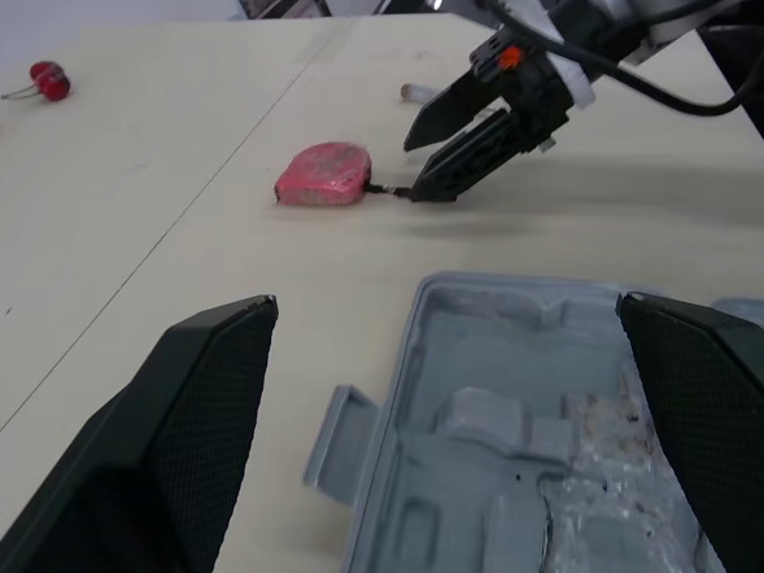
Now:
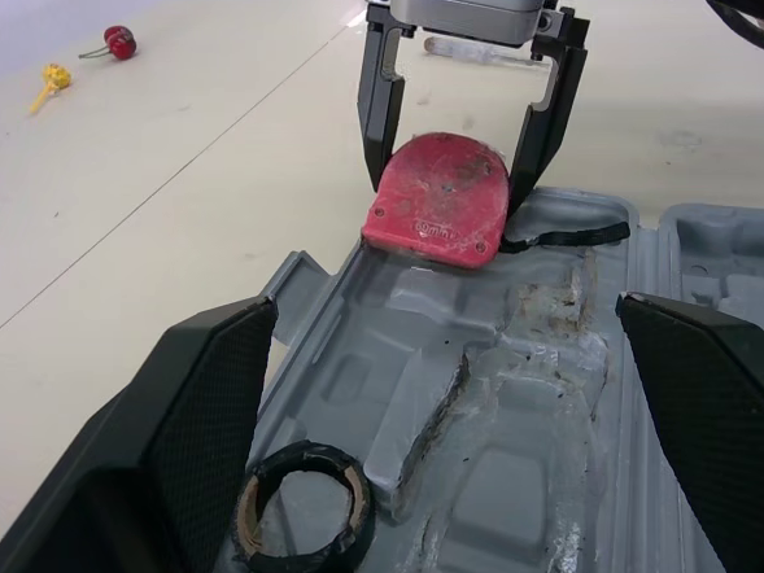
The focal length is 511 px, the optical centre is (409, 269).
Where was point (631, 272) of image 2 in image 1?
hidden
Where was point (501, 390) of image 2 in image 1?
[586, 532]
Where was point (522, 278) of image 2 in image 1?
[576, 388]
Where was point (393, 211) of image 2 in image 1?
moved
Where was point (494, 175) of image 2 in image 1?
moved
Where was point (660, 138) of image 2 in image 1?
[664, 203]
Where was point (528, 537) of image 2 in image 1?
out of view
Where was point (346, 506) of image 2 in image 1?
out of view
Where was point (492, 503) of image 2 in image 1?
out of view
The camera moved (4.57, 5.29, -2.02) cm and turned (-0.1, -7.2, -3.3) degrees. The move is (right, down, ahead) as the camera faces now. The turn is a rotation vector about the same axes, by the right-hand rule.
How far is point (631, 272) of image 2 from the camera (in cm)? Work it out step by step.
In image 1: hidden, so can't triangulate
Depth ≈ 20.9 cm
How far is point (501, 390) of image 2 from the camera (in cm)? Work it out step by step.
In image 1: (586, 532)
Lens distortion: small
With the camera's turn undone = (586, 532) rotated by (0.1, 7.2, 3.3) degrees = (645, 557)
Shift in y = 557 - 390 = 167 px
Pixels from centre = 557 - 269 = 288 px
Depth = (focal length × move down - pixels from centre × move ahead) / shift = (511 × 5.29 - 288 × (-2.02)) / 167 = (2703.19 - (-581.76)) / 167 = 3284.95 / 167 = 19.7 cm
